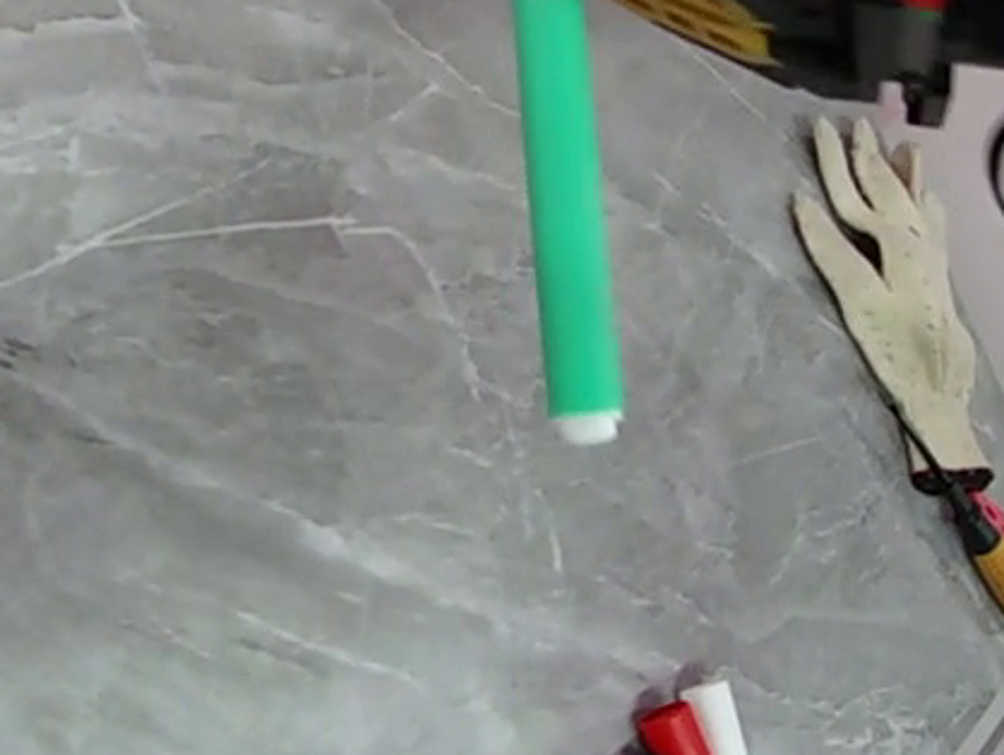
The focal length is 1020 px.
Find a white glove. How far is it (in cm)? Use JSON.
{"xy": [894, 301], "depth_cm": 48.8}
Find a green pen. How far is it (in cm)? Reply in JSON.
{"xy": [546, 1], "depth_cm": 20.3}
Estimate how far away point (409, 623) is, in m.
0.269
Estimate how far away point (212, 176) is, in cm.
27.5
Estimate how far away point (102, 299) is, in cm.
23.9
